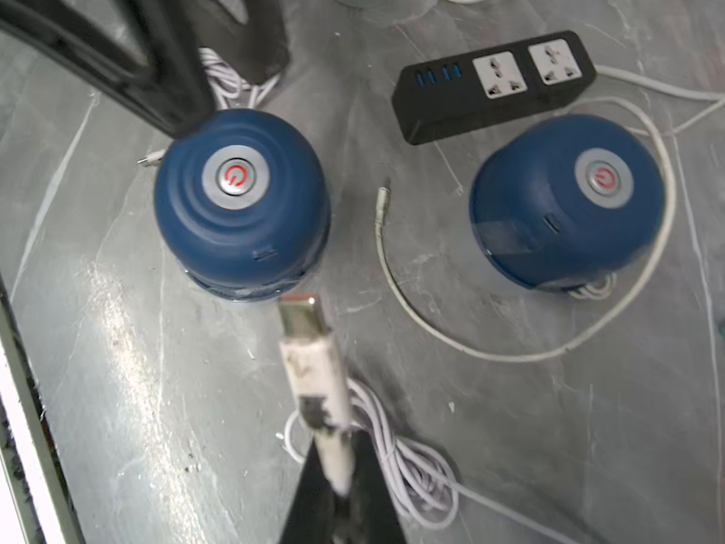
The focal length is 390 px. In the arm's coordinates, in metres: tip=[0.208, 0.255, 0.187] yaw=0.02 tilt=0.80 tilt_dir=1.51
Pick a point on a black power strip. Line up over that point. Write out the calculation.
Black power strip: at (482, 88)
Where the gripper would land: (309, 405)
Error right in the picture ≈ 0.125 m
Error up in the picture ≈ 0.213 m
Picture right, in the arm's axes = (cos(yaw), sin(yaw)) = (cos(0.02), sin(0.02)) = (1.000, 0.020)
Picture up, in the arm's axes = (-sin(yaw), cos(yaw)) = (-0.020, 1.000)
Move = error right × picture right + error up × picture up = 0.125 × (1.000, 0.020) + 0.213 × (-0.020, 1.000) = (0.121, 0.215) m
Goal = tip + move = (0.208, 0.255) + (0.121, 0.215) = (0.329, 0.470) m
Distance to move = √(0.121² + 0.215²) = 0.247 m
Lined up before moving (within 0.02 m)? 0.247 ≥ 0.02, so no
